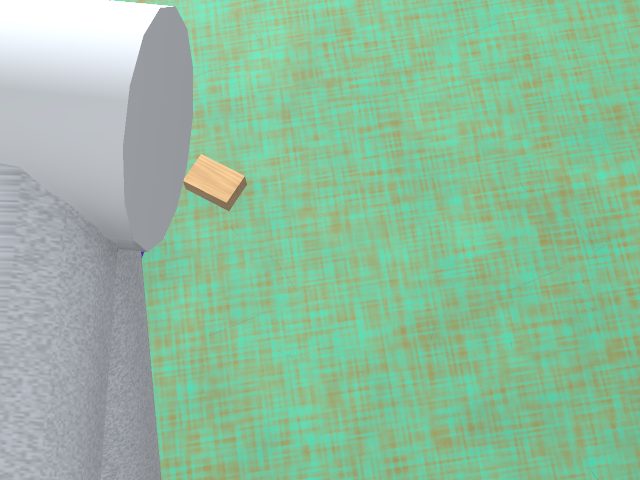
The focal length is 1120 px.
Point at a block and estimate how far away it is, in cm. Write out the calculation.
Pixel: (215, 182)
Edges: (206, 199), (223, 165)
Size in pixels = √((223 - 206)² + (199 - 165)²) = 38 px
Real size ≈ 2.7 cm
Distance from the camera = focal length · real size / size in pixels = 1120 · 2.7 / 38 = 79.6 cm
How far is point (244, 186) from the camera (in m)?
0.790
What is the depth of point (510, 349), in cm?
72.9
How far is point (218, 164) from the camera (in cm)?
78.6
